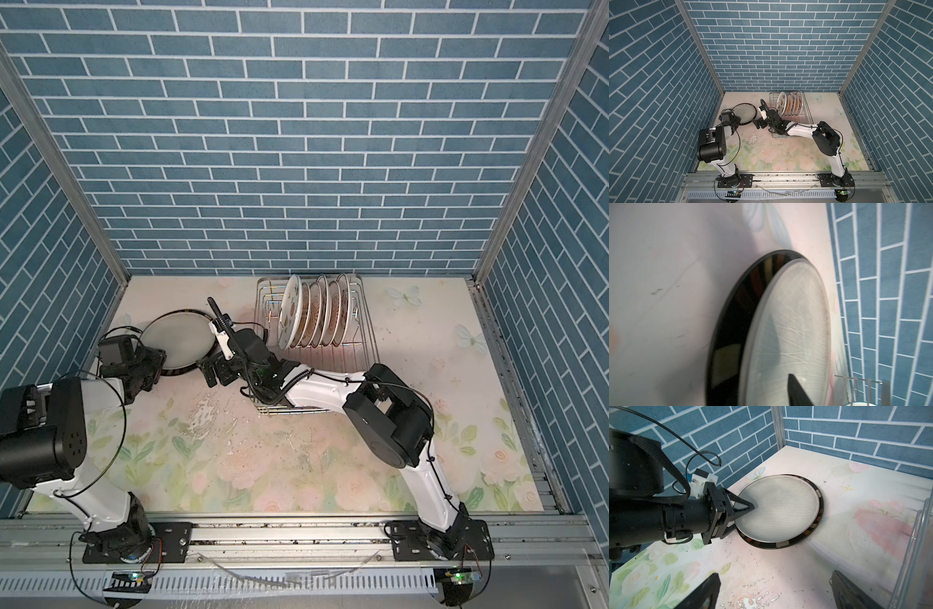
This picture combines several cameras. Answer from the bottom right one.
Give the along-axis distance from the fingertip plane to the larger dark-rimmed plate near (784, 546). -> 10.9 centimeters
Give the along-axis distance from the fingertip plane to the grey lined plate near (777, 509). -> 20.0 centimeters
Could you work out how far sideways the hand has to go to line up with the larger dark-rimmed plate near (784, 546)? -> 2.2 centimeters to the right
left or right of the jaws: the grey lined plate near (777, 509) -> right
